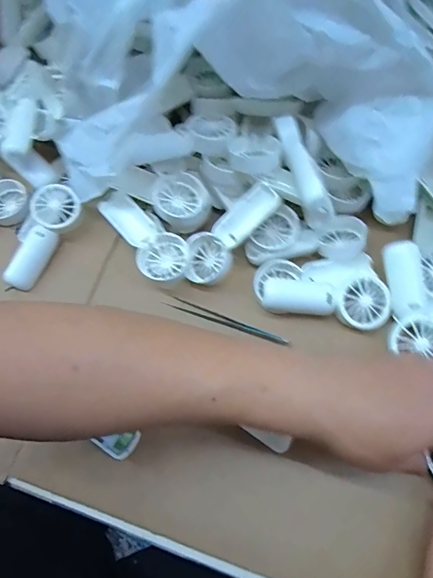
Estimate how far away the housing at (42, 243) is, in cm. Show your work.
Edge pixels: (70, 187), (4, 281)
Physical size ~ 11.5 cm
Size in the image = sqrt((70 - 4)**2 + (281 - 187)**2) = 115 px
Focal length ~ 400 px
Depth = focal length * physical size / size in the image = 400 * 11.5 / 115 = 40.0 cm
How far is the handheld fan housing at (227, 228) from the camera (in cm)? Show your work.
Edge pixels: (265, 184), (187, 279)
Physical size ~ 11.4 cm
Size in the image = sqrt((265 - 187)**2 + (279 - 184)**2) = 123 px
Depth = focal length * physical size / size in the image = 400 * 11.4 / 123 = 37.1 cm
